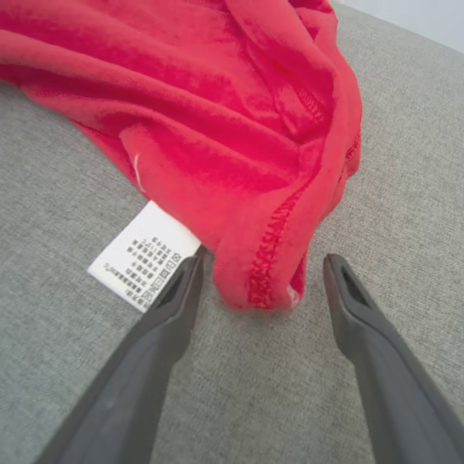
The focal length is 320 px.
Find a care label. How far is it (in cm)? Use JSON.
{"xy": [145, 254], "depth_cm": 11.7}
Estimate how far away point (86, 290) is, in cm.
11.0
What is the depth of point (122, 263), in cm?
11.5
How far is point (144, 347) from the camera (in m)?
0.077
